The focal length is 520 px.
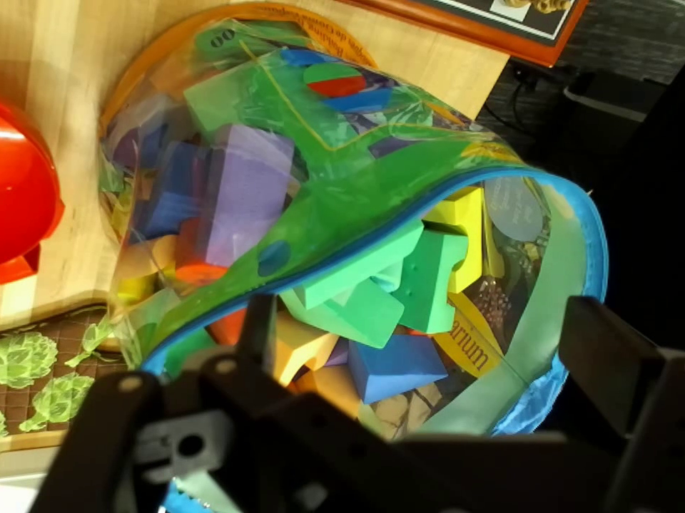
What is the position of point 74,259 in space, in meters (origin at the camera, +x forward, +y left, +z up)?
(0.508, 0.264, -0.003)

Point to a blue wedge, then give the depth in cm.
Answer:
(399, 368), 42.8 cm

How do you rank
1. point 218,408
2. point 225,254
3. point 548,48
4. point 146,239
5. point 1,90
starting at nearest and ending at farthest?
1. point 218,408
2. point 225,254
3. point 146,239
4. point 1,90
5. point 548,48

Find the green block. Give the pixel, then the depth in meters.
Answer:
[364, 314], 0.359 meters

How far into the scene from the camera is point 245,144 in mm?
273

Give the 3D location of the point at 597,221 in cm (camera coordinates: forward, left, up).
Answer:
(30.8, -14.7, 2.0)

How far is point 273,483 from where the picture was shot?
95 millimetres

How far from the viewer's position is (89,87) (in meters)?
0.421

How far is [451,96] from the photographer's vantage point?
1.811 ft

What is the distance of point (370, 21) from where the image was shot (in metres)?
0.472

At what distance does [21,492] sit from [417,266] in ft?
1.845

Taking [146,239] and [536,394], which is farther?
[536,394]

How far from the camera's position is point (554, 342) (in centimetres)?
40.2

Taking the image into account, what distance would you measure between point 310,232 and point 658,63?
91.74 inches

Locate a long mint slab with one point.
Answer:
[360, 267]

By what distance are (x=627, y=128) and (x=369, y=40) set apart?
1597 mm

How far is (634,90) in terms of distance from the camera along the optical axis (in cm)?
178.6

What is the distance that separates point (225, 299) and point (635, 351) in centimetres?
14.5

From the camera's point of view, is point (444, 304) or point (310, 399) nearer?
point (310, 399)

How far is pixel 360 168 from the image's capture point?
240mm
